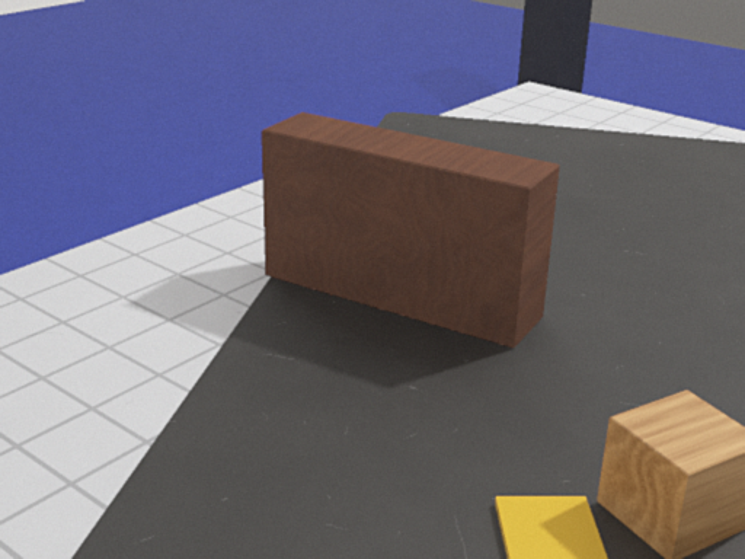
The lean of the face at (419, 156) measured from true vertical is 88 deg.
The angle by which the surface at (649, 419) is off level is 0 deg.
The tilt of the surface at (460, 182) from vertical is 1 deg.
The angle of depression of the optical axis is 27 deg.
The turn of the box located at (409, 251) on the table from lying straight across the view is 30 deg.
